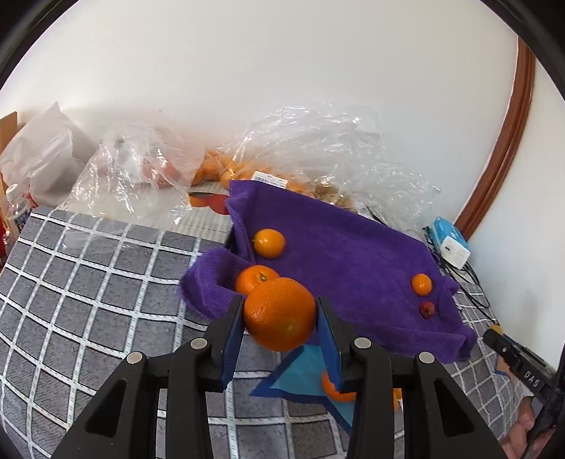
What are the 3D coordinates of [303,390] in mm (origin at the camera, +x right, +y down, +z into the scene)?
(18, 127, 141)

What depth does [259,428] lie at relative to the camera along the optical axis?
0.11 meters

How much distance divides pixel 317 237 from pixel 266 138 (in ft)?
0.62

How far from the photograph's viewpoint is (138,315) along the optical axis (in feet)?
0.47

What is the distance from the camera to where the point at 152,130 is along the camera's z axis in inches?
10.47

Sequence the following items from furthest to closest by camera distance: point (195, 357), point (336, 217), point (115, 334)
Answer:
point (336, 217) > point (115, 334) > point (195, 357)

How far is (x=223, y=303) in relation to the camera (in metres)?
0.16

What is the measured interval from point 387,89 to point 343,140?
16.2 centimetres

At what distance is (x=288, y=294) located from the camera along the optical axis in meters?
0.10

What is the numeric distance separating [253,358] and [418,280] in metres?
0.26

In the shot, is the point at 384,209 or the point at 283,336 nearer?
the point at 283,336

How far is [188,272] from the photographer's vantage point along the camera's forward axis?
17.6 cm

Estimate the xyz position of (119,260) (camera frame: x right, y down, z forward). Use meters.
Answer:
(-0.162, 0.028, 0.173)

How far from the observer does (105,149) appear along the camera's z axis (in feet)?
0.71

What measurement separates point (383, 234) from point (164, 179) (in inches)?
13.30

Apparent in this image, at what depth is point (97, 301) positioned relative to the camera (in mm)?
134

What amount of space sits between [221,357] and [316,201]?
28.5 centimetres

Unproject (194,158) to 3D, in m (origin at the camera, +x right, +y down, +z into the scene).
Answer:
(-0.126, -0.105, 0.291)

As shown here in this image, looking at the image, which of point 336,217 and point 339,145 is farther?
point 339,145

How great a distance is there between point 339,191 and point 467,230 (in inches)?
20.56

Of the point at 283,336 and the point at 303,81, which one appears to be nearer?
the point at 283,336

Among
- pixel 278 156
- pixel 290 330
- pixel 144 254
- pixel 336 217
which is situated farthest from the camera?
pixel 278 156

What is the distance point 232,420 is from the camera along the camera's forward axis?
10.6 cm
